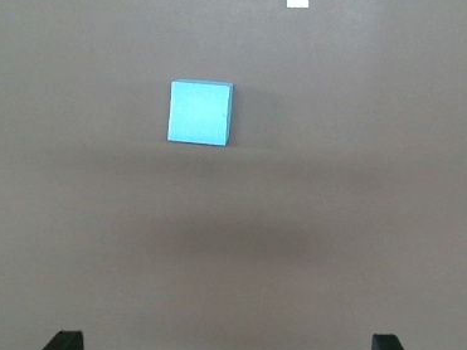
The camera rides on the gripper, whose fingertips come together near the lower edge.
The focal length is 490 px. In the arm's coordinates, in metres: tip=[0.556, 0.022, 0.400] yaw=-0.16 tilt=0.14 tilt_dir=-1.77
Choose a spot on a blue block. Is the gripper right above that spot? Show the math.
Blue block: at (200, 111)
Where the gripper would land: (253, 132)
Offset right in the picture ≈ -0.052 m
Offset up in the picture ≈ 0.033 m
Picture right, in the arm's axes = (cos(yaw), sin(yaw)) = (cos(-0.16), sin(-0.16)) = (0.987, -0.159)
Picture up, in the arm's axes = (-sin(yaw), cos(yaw)) = (0.159, 0.987)
Move = offset right · picture right + offset up · picture up = -0.052 · (0.987, -0.159) + 0.033 · (0.159, 0.987) = (-0.046, 0.041) m
Goal = tip + move = (0.556, 0.022) + (-0.046, 0.041) = (0.510, 0.063) m
Length of the move = √((-0.046)² + 0.041²) = 0.062 m
Lined up (within 0.02 m)? 0.062 ≥ 0.02, so no
